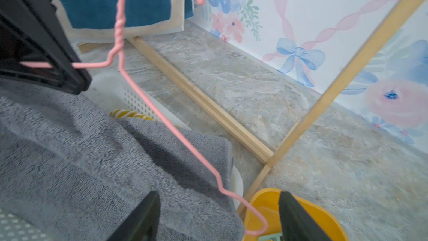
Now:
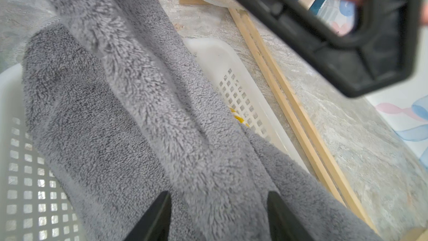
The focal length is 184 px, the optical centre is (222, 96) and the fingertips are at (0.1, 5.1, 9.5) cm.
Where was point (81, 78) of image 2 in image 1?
[4, 143]
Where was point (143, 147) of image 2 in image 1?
[64, 161]
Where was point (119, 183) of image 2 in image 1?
[51, 184]
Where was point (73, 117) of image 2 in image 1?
[8, 167]
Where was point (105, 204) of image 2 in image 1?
[46, 200]
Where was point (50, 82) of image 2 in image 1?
out of view
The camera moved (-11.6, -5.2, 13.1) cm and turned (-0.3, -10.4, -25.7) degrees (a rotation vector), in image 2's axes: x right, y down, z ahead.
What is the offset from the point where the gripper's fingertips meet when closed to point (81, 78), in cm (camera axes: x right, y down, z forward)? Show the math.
Same point in image 1: (4, 143)
Lens distortion: small, but non-square pixels can throw off triangulation
Depth by eye ≈ 17.9 cm
Right of the camera ≈ -13.7 cm
Down from the camera ≈ -1.6 cm
Offset = (right, down, depth) − fingertips = (-13.7, -1.6, 17.9) − (0.1, 5.1, 9.5) = (-13.8, -6.7, 8.4) cm
Between the fingers? no
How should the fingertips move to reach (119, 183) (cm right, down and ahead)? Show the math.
Same point in image 1: (51, 184)
Lens distortion: small
With the camera's turn undone = (51, 184) rotated by (0.3, 10.4, 25.7) degrees = (87, 106)
Shift in y = 106 − 183 = -77 px
Pixels from centre = 106 − 96 = 10 px
Depth = (focal length × move down − pixels from centre × move ahead) ÷ shift = (184 × (-5.2) − 10 × 13.1) ÷ (-77) = (-956.8 − 131) ÷ (-77) = -1087.8 ÷ (-77) = 14.1 cm
Right of the camera ≈ -7.8 cm
Down from the camera ≈ 6.3 cm
Offset = (right, down, depth) − fingertips = (-7.8, 6.3, 14.1) − (0.1, 5.1, 9.5) = (-7.9, 1.2, 4.6) cm
Between the fingers? no
